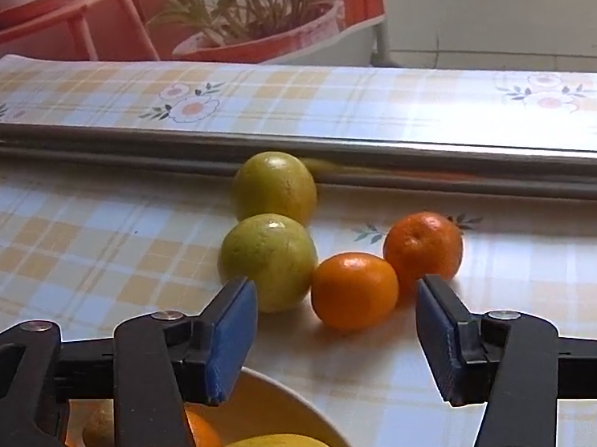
the orange at 353,287_width: 1.6 inches
the yellow fruit at 267,247 observed depth: 10.7 inches
